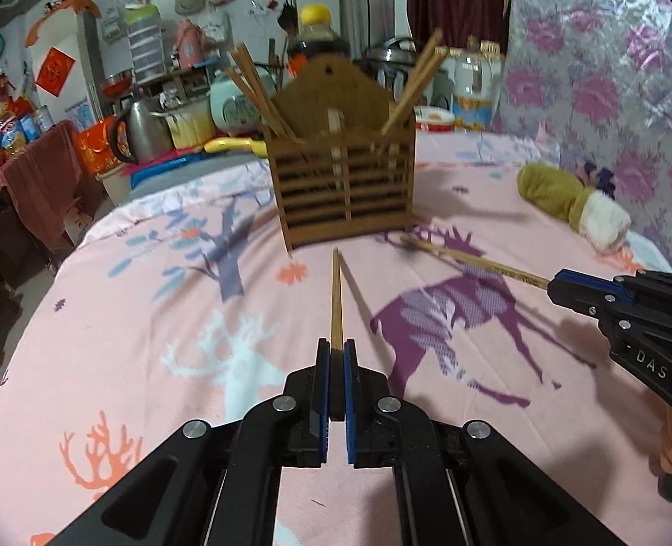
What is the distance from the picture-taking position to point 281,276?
0.876 ft

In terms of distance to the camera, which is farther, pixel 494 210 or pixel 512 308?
pixel 494 210

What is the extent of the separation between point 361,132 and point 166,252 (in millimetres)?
266

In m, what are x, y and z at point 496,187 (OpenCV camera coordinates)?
(0.255, -0.137, 0.394)

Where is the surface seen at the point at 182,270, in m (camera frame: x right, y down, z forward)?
(-0.167, -0.003, 0.281)

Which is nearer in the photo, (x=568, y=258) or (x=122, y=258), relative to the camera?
(x=568, y=258)

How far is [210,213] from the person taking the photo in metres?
0.38

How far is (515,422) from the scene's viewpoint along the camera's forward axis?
14.2 cm

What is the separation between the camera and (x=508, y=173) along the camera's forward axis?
1.445 ft

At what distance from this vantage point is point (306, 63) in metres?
0.24

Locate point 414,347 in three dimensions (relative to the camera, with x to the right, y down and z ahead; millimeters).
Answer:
(57, 54, 198)

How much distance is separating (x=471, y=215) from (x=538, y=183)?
0.13 meters

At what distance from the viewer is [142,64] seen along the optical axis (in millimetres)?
1207

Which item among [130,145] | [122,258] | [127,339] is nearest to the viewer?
[127,339]

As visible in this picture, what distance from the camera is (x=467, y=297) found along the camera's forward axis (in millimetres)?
229

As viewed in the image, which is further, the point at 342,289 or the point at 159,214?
the point at 159,214

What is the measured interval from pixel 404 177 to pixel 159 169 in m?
0.79

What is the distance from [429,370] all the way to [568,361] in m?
0.12

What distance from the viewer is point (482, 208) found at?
34.4cm

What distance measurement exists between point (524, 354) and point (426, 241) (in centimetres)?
15.9

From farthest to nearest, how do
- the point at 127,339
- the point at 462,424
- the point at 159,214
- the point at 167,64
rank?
the point at 167,64 → the point at 159,214 → the point at 127,339 → the point at 462,424

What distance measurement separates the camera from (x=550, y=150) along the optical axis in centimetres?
50.9

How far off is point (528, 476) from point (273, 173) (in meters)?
0.27
